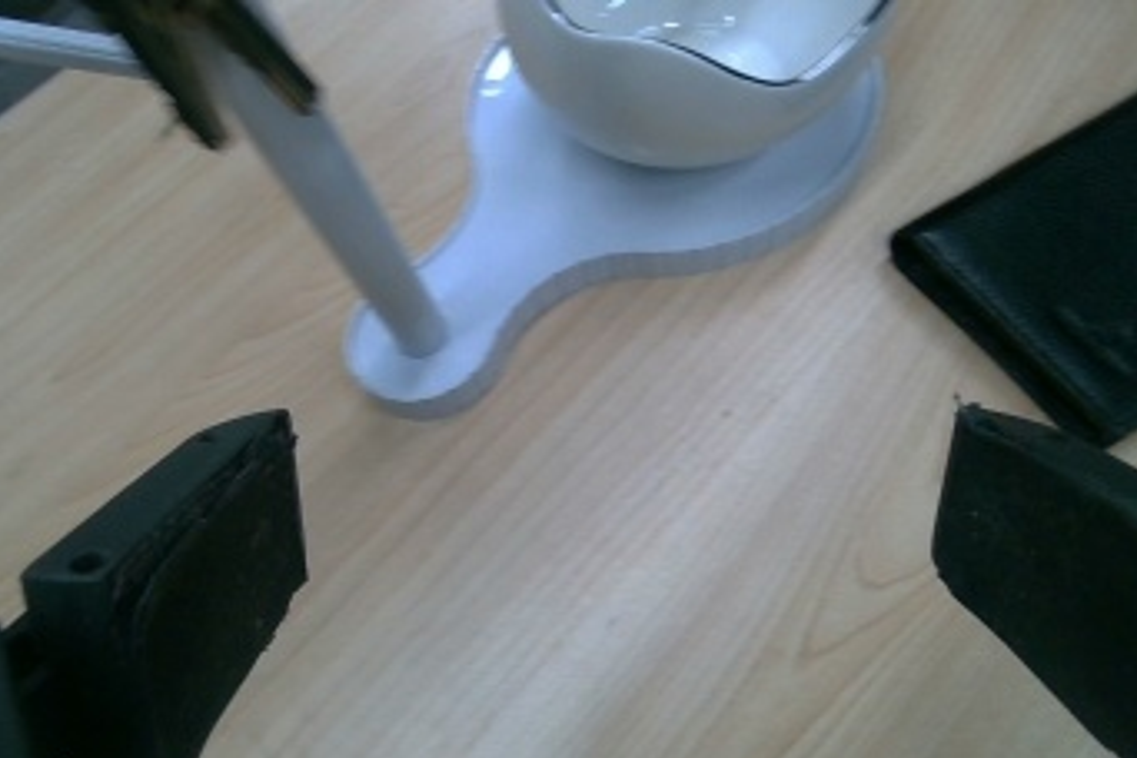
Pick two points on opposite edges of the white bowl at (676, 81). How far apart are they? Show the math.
Physical size: about 10.2 cm
Opposite edges: (530, 84), (849, 84)
Size in the image = 849 - 530 = 319 px
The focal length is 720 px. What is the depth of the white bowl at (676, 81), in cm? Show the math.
Depth = focal length * physical size / size in the image = 720 * 10.2 / 319 = 23.0 cm
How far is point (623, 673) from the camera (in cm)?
21.7
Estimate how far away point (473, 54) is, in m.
0.345
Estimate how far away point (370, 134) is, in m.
0.334
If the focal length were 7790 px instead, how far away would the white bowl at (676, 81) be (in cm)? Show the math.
Depth = focal length * physical size / size in the image = 7790 * 10.2 / 319 = 249.1 cm
